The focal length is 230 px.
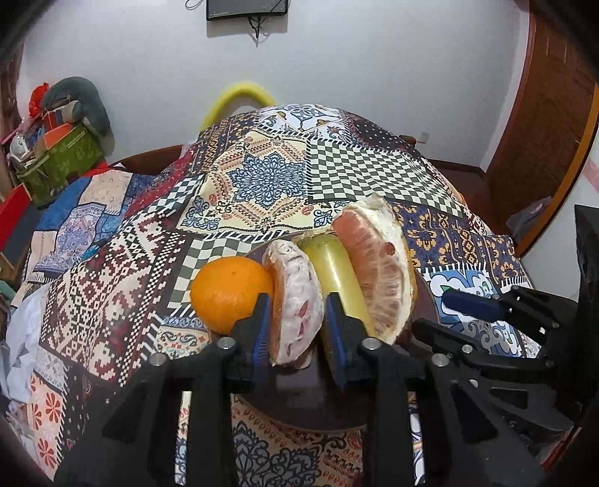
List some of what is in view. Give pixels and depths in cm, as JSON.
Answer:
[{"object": "pale green fruit", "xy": [337, 277], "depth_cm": 15.2}, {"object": "peeled pomelo wedge", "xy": [296, 300], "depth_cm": 11.9}, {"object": "orange", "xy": [230, 294], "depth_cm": 14.5}, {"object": "big pomelo slice", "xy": [374, 270], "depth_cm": 15.8}, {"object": "dark plate", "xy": [300, 408], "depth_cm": 12.8}]

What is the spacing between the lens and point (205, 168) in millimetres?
396

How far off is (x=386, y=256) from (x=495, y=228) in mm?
1758

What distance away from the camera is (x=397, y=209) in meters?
0.281

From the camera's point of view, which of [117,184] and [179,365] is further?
[117,184]

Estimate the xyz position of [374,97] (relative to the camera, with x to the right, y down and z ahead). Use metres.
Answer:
(0.459, -0.884, 1.168)

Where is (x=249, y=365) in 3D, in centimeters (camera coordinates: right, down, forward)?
(-1.7, 4.1, 6.8)

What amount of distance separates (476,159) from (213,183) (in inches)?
91.68

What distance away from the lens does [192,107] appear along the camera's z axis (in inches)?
40.79

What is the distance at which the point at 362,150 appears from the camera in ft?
1.422

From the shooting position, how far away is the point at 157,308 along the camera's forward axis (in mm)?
173

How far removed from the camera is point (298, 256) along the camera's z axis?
140 millimetres

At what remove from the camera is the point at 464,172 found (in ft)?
5.576

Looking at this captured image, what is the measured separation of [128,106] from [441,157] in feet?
7.527

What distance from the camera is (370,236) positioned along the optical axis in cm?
16.2

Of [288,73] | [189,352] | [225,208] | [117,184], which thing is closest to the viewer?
[189,352]

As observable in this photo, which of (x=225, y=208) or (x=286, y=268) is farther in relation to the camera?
(x=225, y=208)

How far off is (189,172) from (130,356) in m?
0.359
